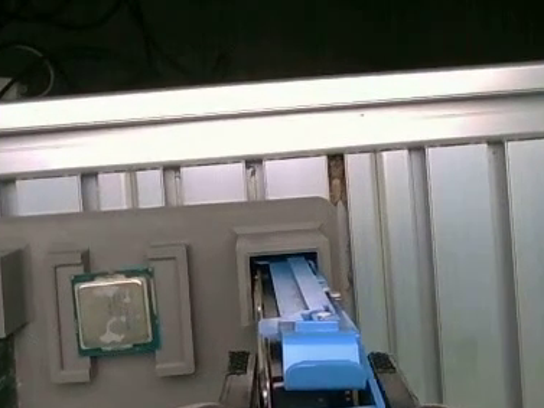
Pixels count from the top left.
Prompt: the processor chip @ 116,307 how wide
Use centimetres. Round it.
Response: 3 centimetres.

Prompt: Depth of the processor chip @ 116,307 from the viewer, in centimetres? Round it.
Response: 25 centimetres.

